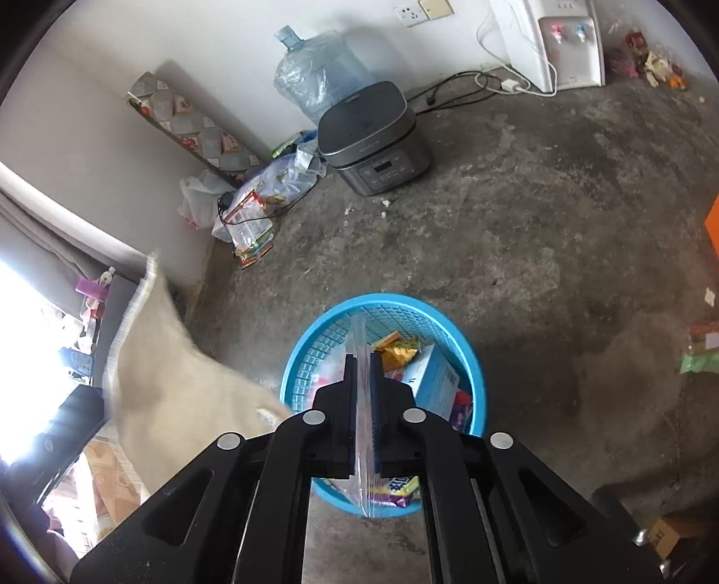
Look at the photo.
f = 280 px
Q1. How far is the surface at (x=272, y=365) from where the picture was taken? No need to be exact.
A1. 65 centimeters

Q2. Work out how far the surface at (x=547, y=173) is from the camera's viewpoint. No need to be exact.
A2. 45 centimeters

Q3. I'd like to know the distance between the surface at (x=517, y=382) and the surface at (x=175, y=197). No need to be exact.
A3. 134 centimeters

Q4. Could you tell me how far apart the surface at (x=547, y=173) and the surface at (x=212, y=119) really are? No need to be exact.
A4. 123 centimeters

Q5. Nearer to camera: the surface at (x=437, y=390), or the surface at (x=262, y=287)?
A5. The surface at (x=437, y=390)

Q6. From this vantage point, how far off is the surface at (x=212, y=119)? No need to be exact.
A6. 86 centimeters

